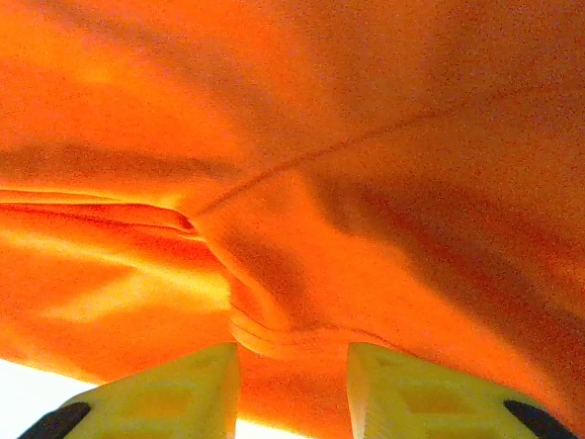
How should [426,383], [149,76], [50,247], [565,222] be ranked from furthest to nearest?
[50,247]
[149,76]
[565,222]
[426,383]

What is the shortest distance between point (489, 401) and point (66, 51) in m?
0.19

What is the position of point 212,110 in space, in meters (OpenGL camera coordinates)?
(-0.029, 0.040, -0.142)

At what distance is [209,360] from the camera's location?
0.08 m

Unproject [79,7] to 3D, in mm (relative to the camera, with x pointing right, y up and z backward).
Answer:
(-86, 86, -153)

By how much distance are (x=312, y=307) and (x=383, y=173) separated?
0.05m

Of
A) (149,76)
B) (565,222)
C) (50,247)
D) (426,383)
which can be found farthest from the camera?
(50,247)

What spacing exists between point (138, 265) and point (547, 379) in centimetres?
15.7

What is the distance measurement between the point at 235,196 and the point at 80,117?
8.0 cm

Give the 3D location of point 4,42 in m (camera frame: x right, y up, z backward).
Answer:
(-0.129, 0.079, -0.169)

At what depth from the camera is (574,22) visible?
10.0cm

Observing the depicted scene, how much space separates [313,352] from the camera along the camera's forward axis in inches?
5.88

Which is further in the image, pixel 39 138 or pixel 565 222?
pixel 39 138

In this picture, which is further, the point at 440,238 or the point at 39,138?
the point at 39,138

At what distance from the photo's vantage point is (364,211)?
0.425ft

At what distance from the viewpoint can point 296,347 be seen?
146 mm

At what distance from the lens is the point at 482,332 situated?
4.91 inches

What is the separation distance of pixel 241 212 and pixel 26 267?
0.14m

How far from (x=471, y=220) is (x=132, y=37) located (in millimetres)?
141

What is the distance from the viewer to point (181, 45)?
0.14 metres

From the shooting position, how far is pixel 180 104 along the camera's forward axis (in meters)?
0.15

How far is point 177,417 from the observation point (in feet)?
0.20

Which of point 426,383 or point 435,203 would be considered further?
point 435,203
